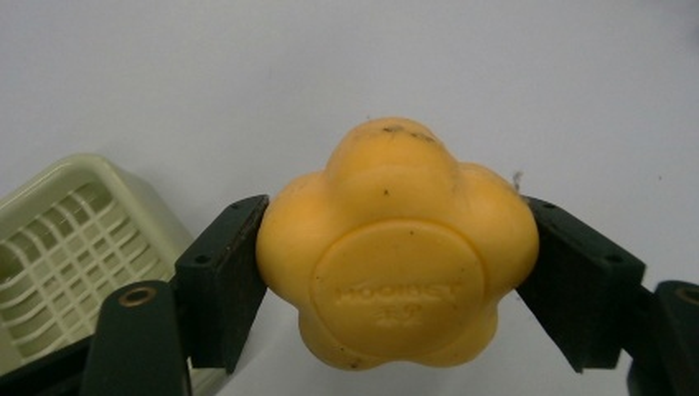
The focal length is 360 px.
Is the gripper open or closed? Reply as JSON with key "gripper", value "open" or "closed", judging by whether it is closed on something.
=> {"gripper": "closed"}
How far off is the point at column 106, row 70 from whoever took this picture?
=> 22.7 cm
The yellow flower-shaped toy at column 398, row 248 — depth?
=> 6.6 cm
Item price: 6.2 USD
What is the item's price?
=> The item's price is 6.2 USD.
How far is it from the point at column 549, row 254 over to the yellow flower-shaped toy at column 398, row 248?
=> 3.7 cm
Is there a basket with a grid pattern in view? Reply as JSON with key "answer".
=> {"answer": "yes"}
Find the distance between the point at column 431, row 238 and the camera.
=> 6.5 cm
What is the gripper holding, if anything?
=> The gripper is holding a yellow flower-shaped object.
